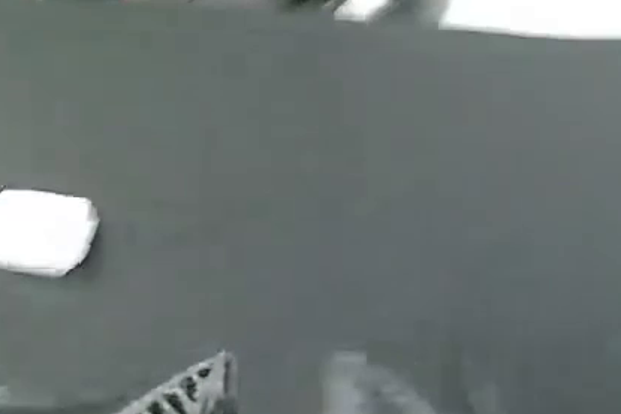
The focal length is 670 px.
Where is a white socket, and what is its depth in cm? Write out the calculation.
Pixel: (30, 230)
Edges: (19, 273), (32, 190)
Span in the image = √((32 - 19)² + (273 - 190)²) = 84 px
Real span ≈ 4.3 cm
Depth = focal length · real span / span in the image = 670 · 4.3 / 84 = 34.3 cm
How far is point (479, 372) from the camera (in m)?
0.342
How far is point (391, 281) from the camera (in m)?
0.360
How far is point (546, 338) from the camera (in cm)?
35.6
